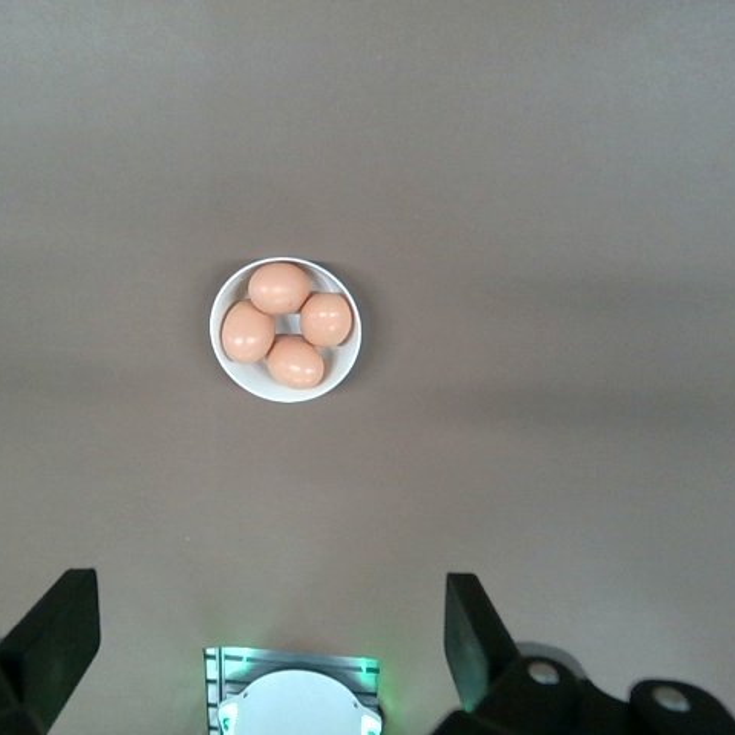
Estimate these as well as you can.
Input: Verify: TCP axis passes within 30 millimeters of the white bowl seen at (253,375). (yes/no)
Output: No.
